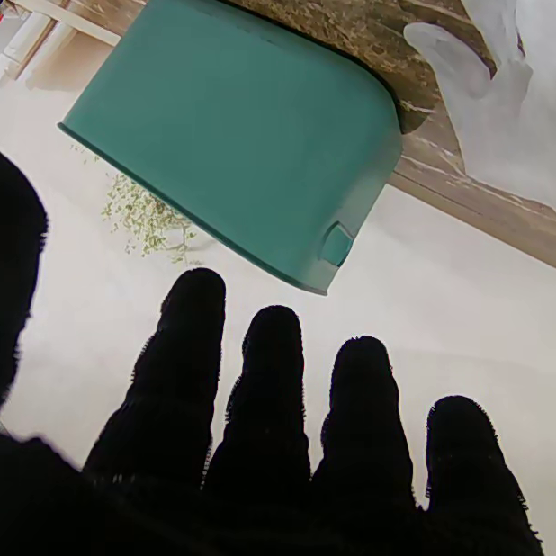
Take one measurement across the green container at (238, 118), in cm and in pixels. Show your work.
Actual span ~ 14.4 cm
Edge pixels: (188, 216), (306, 38)
Span in the image = sqrt((306 - 188)**2 + (216 - 38)**2) = 214 px
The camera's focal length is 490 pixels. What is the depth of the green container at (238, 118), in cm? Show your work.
Depth = focal length * actual span / span in the image = 490 * 14.4 / 214 = 33.0 cm
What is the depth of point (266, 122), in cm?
32.9
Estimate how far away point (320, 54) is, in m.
0.33
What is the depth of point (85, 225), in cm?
82.0
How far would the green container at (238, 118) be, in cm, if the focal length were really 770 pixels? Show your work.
Depth = focal length * actual span / span in the image = 770 * 14.4 / 214 = 51.8 cm
